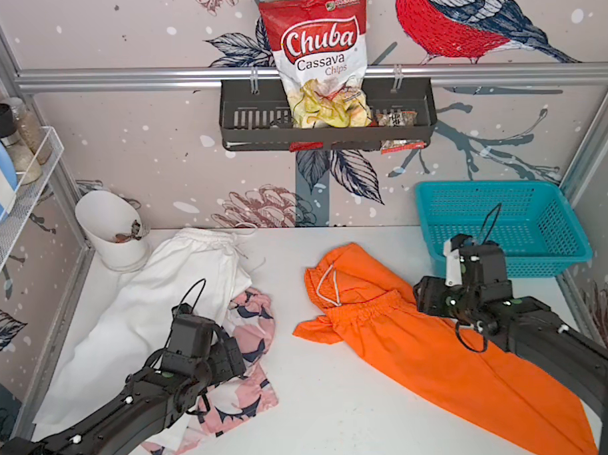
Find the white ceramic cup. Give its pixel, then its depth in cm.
(108, 221), 111.6 cm
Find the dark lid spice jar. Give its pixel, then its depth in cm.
(2, 118), 80.4 cm
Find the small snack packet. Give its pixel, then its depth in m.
(387, 118), 0.924 m
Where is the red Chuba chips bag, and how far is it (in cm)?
(317, 42), 81.0 cm
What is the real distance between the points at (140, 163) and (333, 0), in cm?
57.5
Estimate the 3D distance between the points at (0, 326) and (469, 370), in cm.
92.6
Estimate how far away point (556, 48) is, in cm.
94.8
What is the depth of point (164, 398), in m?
0.616
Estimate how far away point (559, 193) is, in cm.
117.3
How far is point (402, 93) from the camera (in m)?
0.944
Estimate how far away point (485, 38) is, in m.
0.933
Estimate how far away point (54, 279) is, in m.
1.178
